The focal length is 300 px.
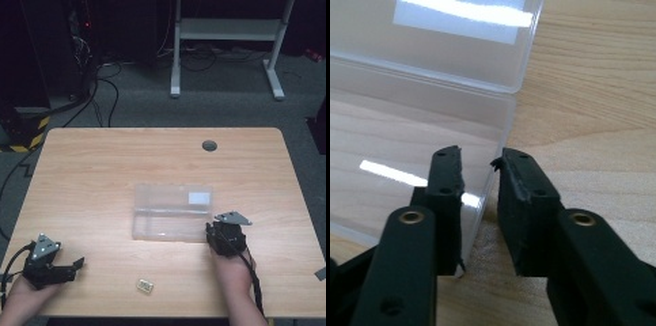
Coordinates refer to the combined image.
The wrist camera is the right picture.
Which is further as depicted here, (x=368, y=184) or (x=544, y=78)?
(x=544, y=78)

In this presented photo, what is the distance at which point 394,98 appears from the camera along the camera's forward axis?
0.141 meters

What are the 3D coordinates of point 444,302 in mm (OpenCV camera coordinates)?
(-16, 47, 99)

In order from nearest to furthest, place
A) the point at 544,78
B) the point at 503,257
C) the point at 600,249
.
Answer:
1. the point at 600,249
2. the point at 503,257
3. the point at 544,78

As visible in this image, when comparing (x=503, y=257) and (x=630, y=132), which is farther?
(x=630, y=132)

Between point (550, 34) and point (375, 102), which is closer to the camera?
point (375, 102)

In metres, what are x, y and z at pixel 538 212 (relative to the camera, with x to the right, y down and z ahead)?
(0.011, 0.012, 0.075)

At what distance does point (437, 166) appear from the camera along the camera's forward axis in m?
0.085

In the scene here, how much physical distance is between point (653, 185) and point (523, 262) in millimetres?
76

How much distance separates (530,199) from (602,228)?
0.68 inches

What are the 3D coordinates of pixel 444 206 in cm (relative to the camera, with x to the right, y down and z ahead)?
(-1.2, 1.1, 7.3)

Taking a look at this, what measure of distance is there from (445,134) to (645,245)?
90mm

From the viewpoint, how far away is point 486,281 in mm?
103

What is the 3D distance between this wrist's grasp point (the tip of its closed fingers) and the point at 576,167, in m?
0.044

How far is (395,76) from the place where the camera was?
0.132 meters

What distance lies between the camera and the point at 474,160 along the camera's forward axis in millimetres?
112

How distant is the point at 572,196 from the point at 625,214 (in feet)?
0.067

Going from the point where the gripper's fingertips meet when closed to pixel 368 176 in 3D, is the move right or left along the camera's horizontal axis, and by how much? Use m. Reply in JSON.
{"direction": "left", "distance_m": 0.047}

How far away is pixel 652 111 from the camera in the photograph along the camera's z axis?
14.7 cm

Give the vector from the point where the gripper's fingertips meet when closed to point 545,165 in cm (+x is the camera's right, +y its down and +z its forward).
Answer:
(2.7, -0.6, 1.6)

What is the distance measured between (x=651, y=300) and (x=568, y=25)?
16.3 centimetres

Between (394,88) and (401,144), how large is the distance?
3.0 centimetres

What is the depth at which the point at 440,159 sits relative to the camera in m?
0.089

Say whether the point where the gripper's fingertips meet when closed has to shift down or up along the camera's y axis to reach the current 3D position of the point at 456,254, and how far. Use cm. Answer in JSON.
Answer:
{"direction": "down", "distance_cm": 1.8}

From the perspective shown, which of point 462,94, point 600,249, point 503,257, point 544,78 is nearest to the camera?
point 600,249

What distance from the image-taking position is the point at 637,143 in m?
0.138

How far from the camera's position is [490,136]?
134mm
